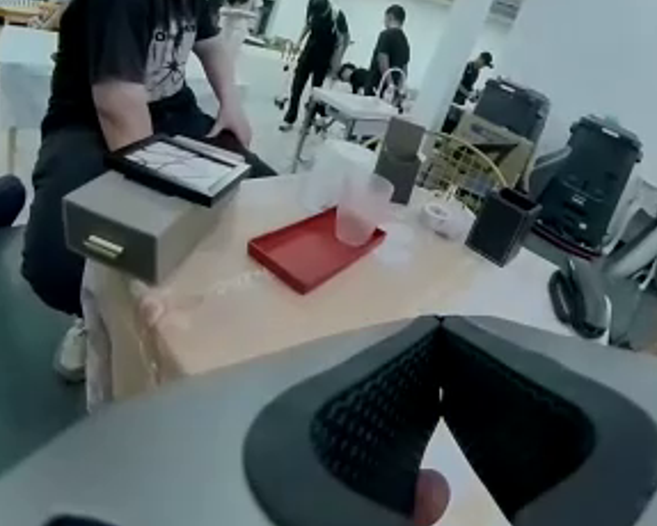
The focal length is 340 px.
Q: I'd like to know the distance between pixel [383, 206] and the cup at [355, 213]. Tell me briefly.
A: Straight line: 4.3 cm.
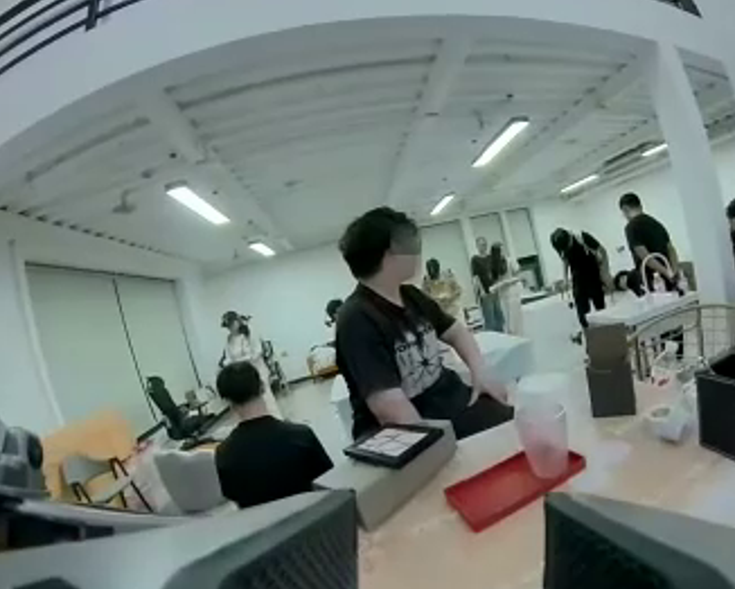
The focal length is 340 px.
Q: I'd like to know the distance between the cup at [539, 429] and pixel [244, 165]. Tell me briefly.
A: Straight line: 343.8 cm.
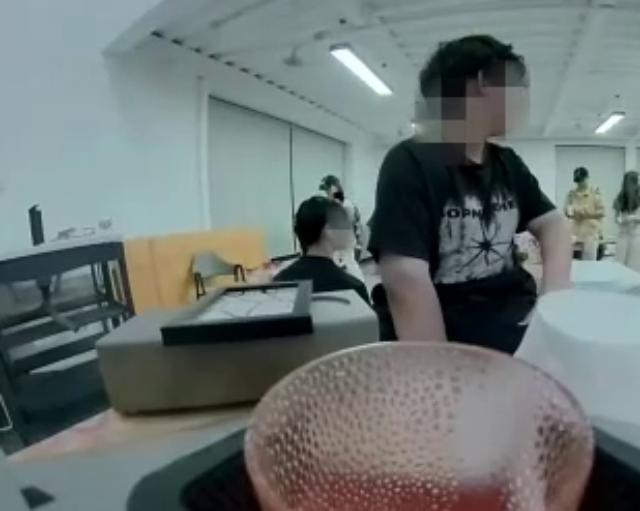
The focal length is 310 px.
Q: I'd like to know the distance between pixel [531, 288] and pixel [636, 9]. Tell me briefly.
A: Straight line: 278.0 cm.
